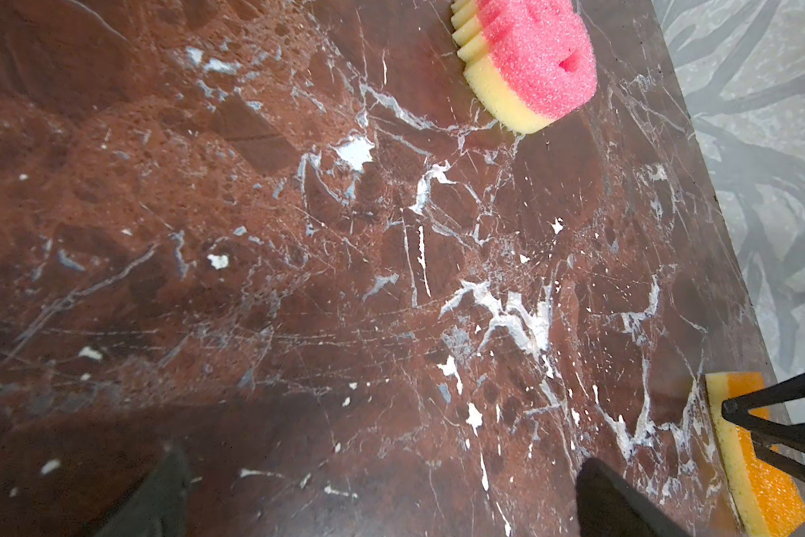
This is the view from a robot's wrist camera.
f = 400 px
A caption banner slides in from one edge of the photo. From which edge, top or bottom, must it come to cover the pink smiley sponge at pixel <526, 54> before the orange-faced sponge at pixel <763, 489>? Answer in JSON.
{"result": "top"}
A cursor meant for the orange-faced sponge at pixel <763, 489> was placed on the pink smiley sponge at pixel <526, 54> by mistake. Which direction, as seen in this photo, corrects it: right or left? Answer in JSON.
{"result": "right"}
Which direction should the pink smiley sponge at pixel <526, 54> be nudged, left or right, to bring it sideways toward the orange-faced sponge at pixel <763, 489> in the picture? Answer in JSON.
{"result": "right"}
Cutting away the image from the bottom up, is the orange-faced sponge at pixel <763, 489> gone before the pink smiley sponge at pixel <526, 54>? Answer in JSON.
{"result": "yes"}
